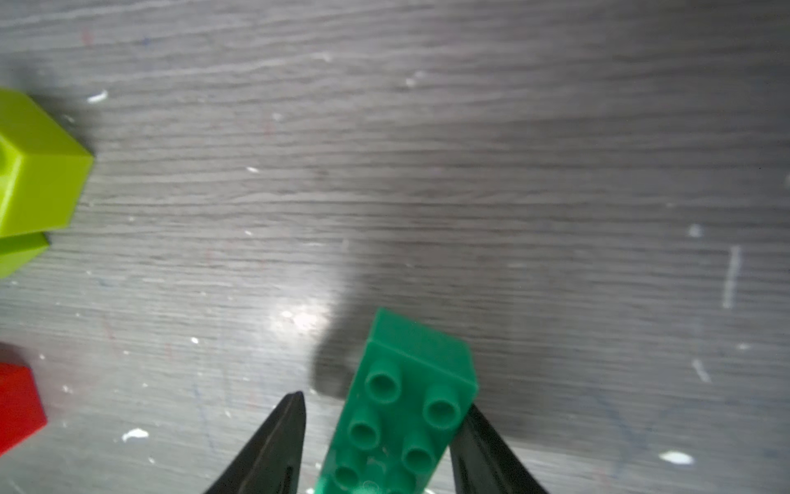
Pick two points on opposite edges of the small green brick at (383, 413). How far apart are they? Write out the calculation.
Real size ≈ 3.1 cm
Opposite edges: (346, 400), (452, 437)
Size in pixels = √((452 − 346)² + (437 − 400)²) = 112 px
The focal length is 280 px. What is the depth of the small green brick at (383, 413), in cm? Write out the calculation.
Distance = focal length × real size / size in pixels = 280 × 3.1 / 112 = 7.8 cm
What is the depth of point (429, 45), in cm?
7.1
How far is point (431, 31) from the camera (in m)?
0.070
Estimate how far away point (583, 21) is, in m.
0.065
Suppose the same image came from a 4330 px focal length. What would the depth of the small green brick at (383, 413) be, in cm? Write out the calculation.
Distance = focal length × real size / size in pixels = 4330 × 3.1 / 112 = 119.8 cm
